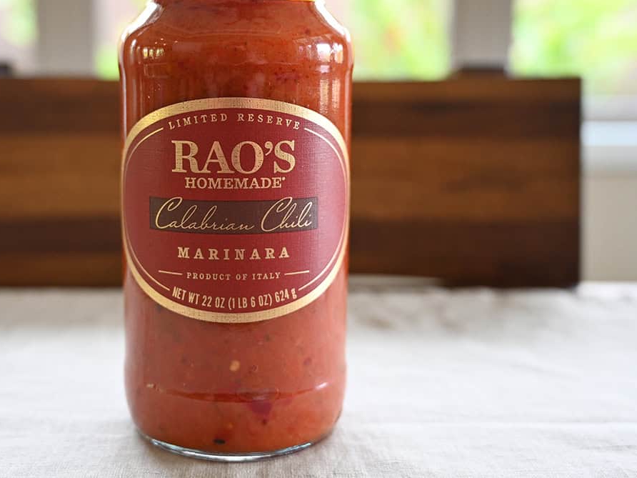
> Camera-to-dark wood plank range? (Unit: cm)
63.5 centimetres
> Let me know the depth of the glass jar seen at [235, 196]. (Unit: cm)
41.0 centimetres
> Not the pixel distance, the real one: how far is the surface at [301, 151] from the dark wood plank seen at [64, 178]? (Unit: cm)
24.7 centimetres
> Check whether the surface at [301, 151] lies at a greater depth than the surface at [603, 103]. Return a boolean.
False
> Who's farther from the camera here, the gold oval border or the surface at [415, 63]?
The surface at [415, 63]
